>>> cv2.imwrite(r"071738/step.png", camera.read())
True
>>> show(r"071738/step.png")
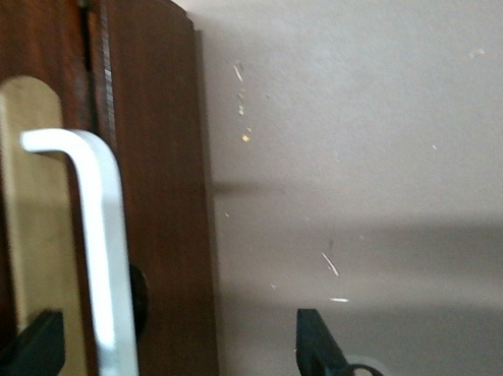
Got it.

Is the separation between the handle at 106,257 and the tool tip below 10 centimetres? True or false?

True

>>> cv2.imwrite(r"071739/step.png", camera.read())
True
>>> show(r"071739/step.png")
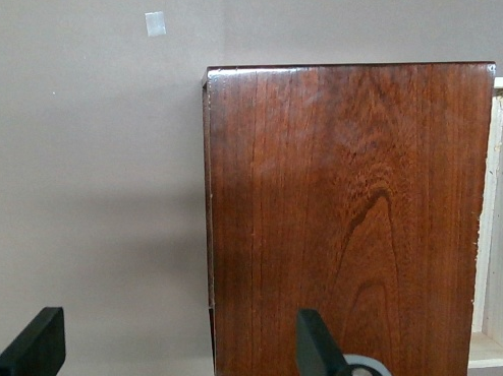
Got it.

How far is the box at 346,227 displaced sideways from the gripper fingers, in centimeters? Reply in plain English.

13.9 centimetres to the right, more or less.

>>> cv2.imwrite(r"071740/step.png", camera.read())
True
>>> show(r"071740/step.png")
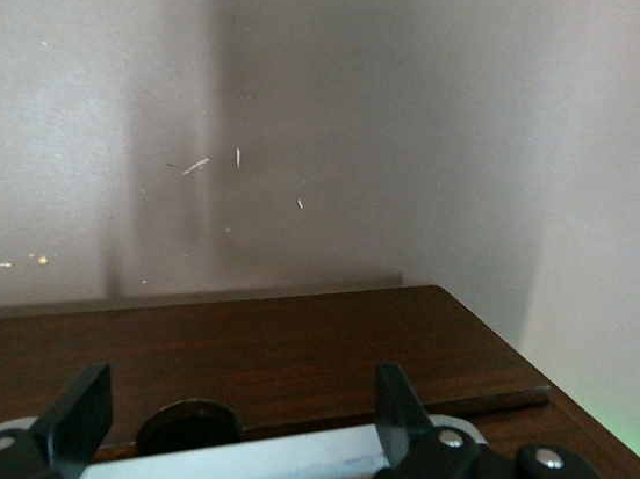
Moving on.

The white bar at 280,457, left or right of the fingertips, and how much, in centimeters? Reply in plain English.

Close to 1.3 centimetres to the right.

